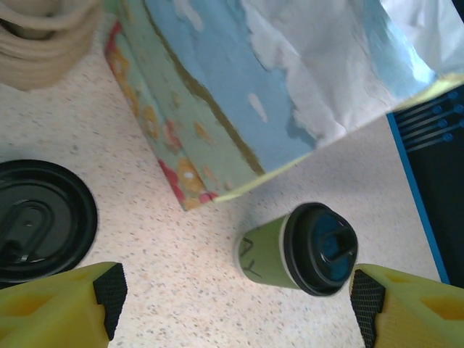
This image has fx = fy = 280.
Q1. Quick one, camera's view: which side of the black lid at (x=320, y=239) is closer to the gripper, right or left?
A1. left

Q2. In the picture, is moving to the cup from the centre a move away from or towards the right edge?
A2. towards

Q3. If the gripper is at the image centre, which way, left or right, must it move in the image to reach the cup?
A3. right

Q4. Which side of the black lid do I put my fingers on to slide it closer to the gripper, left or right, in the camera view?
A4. right

